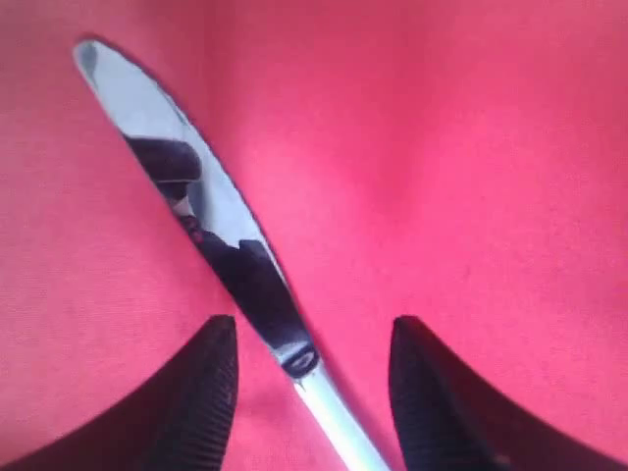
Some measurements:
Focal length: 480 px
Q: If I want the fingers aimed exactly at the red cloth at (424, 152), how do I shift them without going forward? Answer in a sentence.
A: In the plane normal to the approach direction, the tool must move to align with the red cloth at (424, 152) by 3.0 cm to the right and 4.2 cm up.
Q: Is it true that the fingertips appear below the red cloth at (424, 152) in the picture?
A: Yes.
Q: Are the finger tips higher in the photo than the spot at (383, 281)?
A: No.
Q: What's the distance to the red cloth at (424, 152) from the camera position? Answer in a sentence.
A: The red cloth at (424, 152) sits 13.7 cm from the camera.
